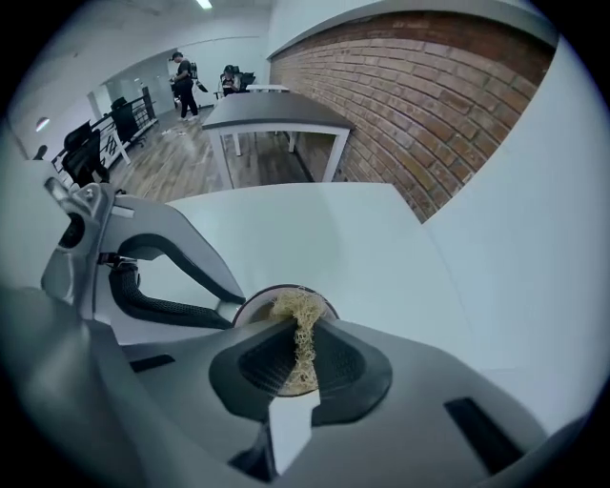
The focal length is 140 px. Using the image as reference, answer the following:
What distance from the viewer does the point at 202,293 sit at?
16.4 cm

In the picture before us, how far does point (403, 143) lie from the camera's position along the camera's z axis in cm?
44.8

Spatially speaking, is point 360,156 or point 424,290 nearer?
point 424,290

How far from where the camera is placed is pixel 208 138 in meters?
1.714

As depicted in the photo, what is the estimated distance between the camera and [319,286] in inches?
7.77

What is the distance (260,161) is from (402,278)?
71.92 inches

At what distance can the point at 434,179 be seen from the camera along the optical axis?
38.1 cm

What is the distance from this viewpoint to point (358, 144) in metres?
0.687

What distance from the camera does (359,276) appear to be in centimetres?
21.5

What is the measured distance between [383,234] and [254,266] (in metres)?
0.241

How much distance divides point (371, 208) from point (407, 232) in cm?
9.9

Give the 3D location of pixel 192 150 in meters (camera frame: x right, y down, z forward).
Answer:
(-1.661, -1.372, 1.535)

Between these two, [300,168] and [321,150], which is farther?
[300,168]

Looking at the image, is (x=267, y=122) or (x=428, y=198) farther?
(x=267, y=122)

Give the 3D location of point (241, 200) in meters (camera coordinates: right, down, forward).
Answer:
(-0.119, -0.081, 0.246)

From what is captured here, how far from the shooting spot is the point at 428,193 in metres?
0.415

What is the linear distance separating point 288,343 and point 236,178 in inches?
63.97

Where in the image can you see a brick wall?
(430, 104)
